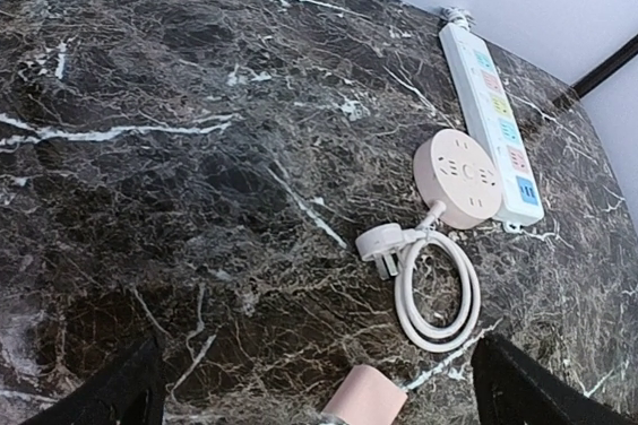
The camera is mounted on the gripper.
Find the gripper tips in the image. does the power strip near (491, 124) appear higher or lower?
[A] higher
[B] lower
[A] higher
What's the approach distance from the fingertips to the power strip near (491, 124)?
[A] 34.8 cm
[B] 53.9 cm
[A] 34.8 cm
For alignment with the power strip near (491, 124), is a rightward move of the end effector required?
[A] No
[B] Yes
[B] Yes
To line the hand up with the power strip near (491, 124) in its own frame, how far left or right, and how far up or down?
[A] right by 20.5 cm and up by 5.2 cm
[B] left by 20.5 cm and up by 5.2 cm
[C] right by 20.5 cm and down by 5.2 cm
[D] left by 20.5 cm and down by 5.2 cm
[C] right by 20.5 cm and down by 5.2 cm
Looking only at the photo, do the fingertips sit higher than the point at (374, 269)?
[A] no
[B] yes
[A] no
